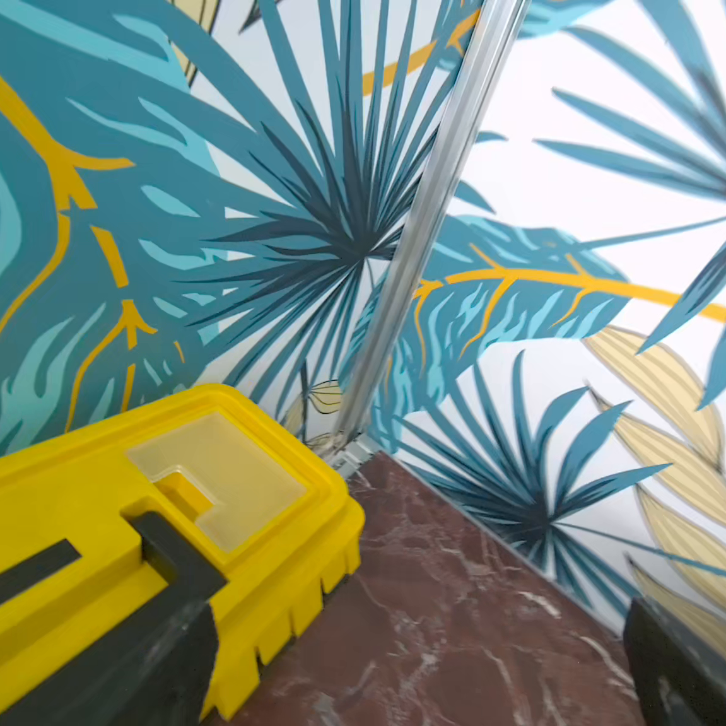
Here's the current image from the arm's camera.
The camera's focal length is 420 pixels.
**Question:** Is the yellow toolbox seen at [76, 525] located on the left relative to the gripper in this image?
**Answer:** yes

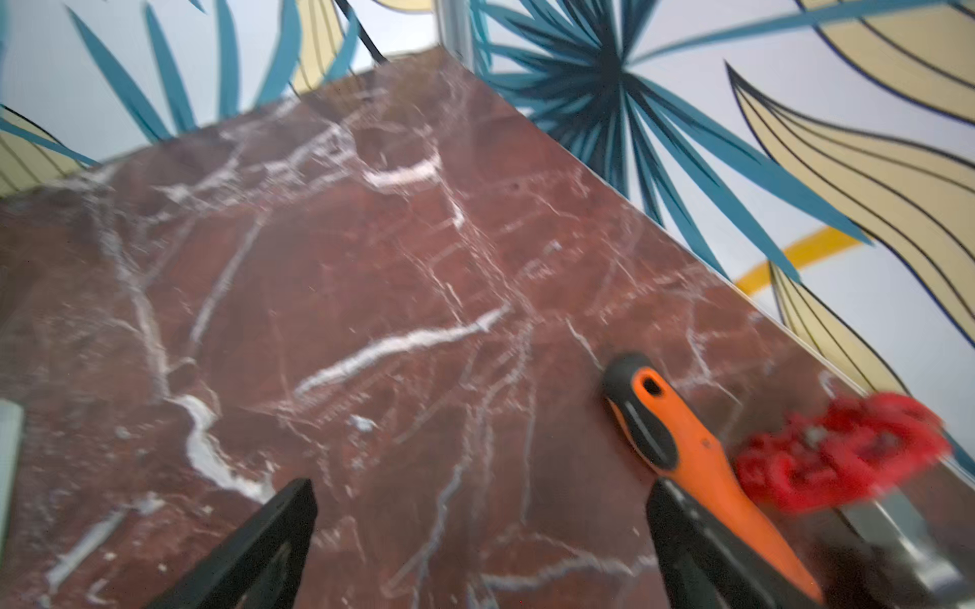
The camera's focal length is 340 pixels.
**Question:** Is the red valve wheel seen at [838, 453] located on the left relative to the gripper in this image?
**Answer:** no

